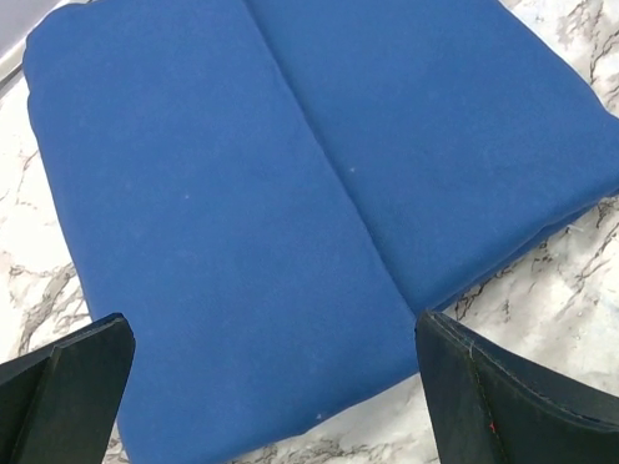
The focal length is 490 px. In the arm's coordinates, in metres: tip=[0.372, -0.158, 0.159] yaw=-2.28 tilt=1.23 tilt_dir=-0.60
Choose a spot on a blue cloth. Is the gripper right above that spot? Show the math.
Blue cloth: pixel (296, 150)
Spot straight below the gripper: (325, 355)
Offset right in the image ≈ -0.011 m
Offset up in the image ≈ 0.102 m
Image right, in the arm's axes = (cos(yaw), sin(yaw)) = (cos(-2.28), sin(-2.28)) = (-0.651, -0.759)
Image up, in the arm's axes = (-sin(yaw), cos(yaw)) = (0.759, -0.651)
Move = offset right * image right + offset up * image up = -0.011 * (-0.651, -0.759) + 0.102 * (0.759, -0.651) = (0.085, -0.058) m
Goal = tip + move = (0.372, -0.158) + (0.085, -0.058) = (0.457, -0.216) m
Distance to move = sqrt(0.085^2 + (-0.058)^2) = 0.103 m
Lined up (within 0.02 m)? 0.103 >= 0.02, so no
